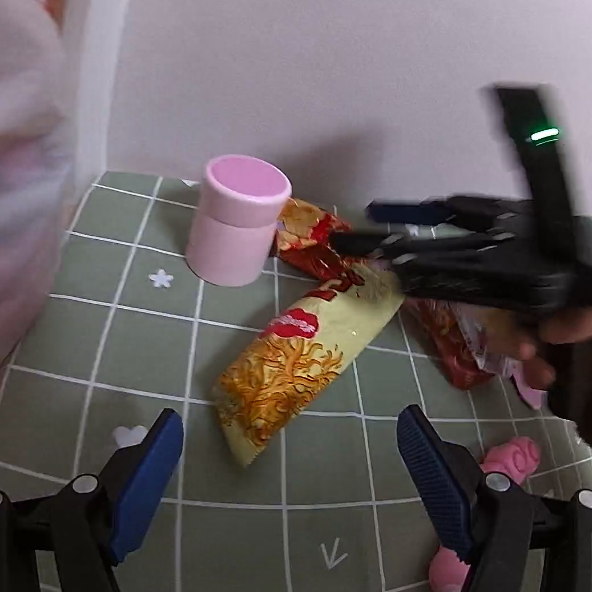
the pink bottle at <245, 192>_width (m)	0.046
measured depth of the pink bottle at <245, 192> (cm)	17.1
